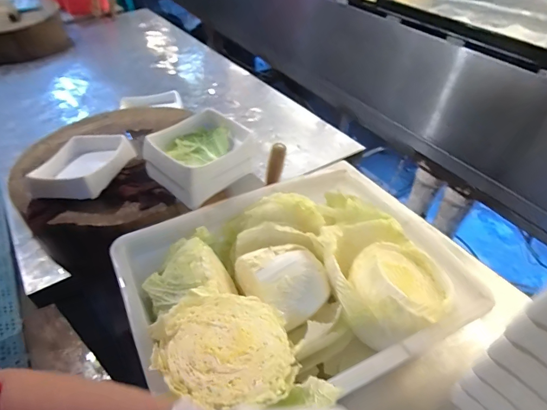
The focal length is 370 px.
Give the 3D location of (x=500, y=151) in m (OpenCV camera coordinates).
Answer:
(0.960, -0.222, 1.671)

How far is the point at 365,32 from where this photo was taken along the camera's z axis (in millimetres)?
1455

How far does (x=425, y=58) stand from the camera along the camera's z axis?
1566 mm

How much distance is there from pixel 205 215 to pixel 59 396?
0.341 m

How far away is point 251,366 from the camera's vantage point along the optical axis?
362 mm

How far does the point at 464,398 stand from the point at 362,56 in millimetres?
1424

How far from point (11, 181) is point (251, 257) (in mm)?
489

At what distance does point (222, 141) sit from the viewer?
661mm

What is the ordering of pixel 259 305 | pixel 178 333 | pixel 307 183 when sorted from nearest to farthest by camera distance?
1. pixel 178 333
2. pixel 259 305
3. pixel 307 183

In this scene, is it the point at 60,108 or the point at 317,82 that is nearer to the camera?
the point at 60,108

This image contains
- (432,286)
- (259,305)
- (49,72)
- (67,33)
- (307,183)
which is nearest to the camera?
(259,305)

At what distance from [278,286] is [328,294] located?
3.10 inches

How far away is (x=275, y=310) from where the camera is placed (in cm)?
43.3

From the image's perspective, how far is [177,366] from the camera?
1.134ft

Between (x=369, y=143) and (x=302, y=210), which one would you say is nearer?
(x=302, y=210)

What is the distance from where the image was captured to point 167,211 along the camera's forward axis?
587 mm

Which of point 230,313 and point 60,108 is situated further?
point 60,108

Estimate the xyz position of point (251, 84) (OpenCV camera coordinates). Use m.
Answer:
(-0.075, -0.386, 1.220)

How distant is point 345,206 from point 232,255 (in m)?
0.199

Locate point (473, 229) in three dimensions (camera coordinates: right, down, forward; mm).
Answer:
(841, 109, 1629)

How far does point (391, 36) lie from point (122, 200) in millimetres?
1266

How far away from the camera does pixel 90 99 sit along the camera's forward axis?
1.120 meters

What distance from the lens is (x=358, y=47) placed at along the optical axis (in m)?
1.547
